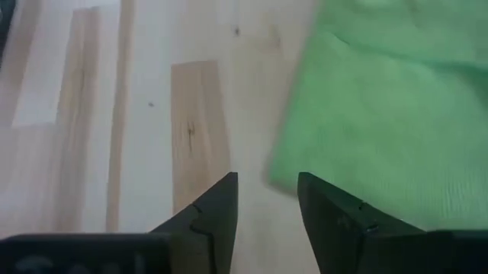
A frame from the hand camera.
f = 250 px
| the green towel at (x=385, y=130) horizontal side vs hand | right |
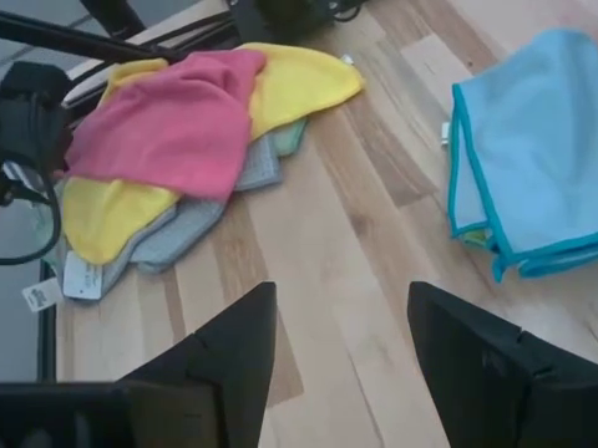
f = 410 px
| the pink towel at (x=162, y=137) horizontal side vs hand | left |
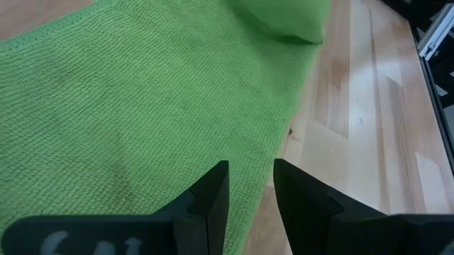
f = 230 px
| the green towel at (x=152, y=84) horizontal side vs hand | left |
